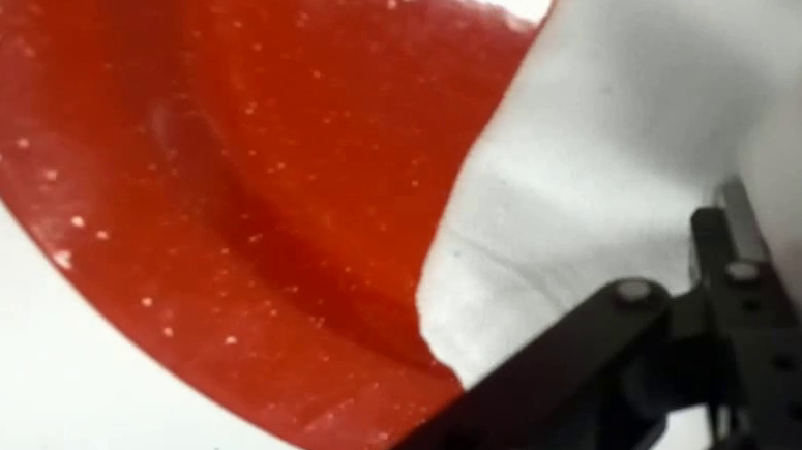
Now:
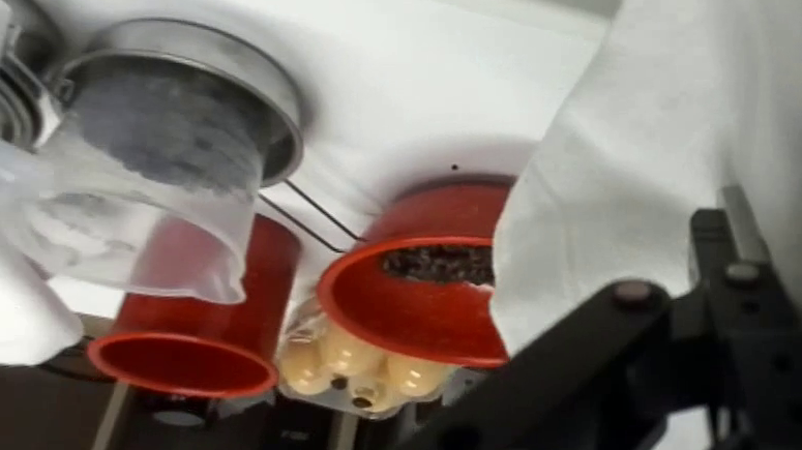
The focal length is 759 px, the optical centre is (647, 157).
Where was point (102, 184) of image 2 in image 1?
out of view
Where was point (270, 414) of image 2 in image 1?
out of view
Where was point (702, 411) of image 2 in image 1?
moved
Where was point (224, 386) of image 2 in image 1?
out of view
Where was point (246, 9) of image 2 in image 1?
out of view
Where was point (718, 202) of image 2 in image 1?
moved
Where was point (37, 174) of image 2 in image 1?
out of view
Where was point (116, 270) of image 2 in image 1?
out of view
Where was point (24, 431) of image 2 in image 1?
out of view
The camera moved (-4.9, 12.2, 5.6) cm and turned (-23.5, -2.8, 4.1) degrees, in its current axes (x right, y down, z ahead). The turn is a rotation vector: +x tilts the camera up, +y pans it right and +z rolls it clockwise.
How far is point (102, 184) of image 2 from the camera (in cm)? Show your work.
In image 1: out of view, so can't triangulate
Depth ≈ 29.7 cm
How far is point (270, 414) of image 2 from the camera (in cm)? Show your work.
In image 1: out of view, so can't triangulate
Depth ≈ 194.3 cm
